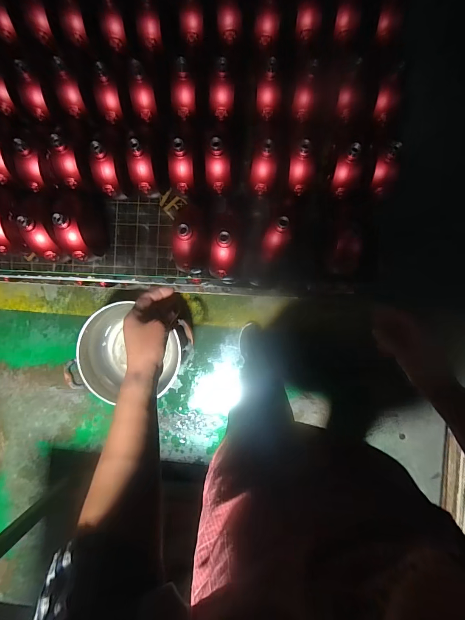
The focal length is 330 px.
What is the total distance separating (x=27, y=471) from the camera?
1.26 meters

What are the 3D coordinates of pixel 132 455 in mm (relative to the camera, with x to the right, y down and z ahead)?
(-113, 165, 376)

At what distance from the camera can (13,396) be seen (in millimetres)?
1264

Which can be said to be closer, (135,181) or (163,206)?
(135,181)

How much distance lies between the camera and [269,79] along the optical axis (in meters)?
0.65

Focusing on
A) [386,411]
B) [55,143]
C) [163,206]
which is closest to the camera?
[55,143]

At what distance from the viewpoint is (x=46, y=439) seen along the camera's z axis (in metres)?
1.24

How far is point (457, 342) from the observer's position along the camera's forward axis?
1307mm

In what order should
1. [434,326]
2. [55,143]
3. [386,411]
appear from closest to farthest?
1. [55,143]
2. [386,411]
3. [434,326]

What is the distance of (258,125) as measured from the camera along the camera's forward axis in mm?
756

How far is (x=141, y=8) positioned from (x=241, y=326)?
35.64 inches

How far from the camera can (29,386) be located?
4.147ft

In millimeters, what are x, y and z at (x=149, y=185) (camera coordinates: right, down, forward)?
(-174, -261, 698)

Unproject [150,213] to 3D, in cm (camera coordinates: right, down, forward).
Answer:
(-19.6, -23.1, 80.1)

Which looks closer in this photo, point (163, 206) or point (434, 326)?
point (163, 206)

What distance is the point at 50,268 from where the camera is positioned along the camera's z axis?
820 millimetres

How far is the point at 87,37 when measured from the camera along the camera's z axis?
0.70 metres

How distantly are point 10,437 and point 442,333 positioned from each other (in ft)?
5.64

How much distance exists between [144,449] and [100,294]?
0.99m

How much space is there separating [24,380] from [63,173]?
91.1 centimetres

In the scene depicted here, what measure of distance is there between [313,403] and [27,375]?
1080 mm

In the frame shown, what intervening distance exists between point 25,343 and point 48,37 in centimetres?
99.0

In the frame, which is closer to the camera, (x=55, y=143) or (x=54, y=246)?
(x=55, y=143)
